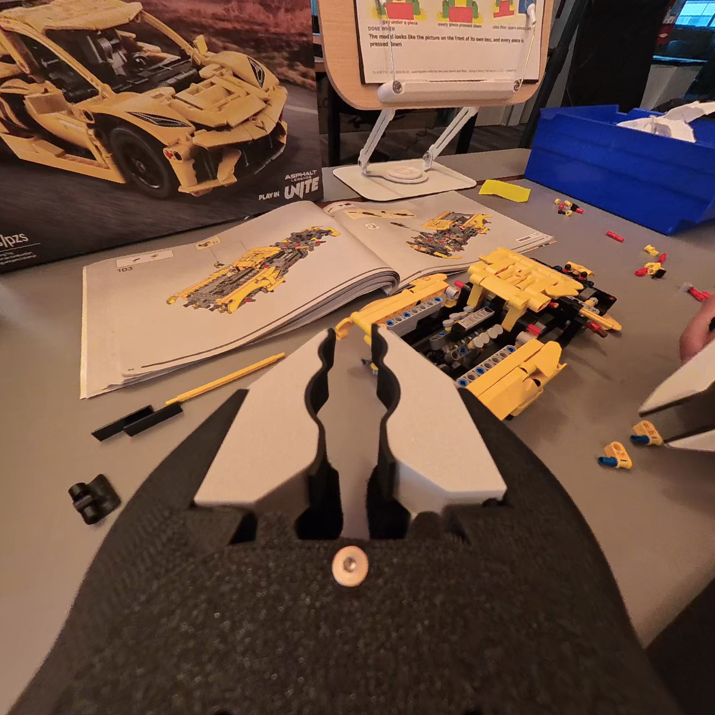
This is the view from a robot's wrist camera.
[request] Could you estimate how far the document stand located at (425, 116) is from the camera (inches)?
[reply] 133.3 in or so.
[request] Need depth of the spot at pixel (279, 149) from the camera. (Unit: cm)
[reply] Depth: 38.0 cm.
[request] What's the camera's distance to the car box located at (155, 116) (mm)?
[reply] The camera is 297 mm from the car box located at (155, 116).
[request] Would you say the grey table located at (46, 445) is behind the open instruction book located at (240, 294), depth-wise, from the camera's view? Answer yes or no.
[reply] no
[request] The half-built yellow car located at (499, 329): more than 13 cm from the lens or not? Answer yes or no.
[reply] yes
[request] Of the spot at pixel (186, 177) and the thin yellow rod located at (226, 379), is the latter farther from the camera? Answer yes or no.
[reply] no
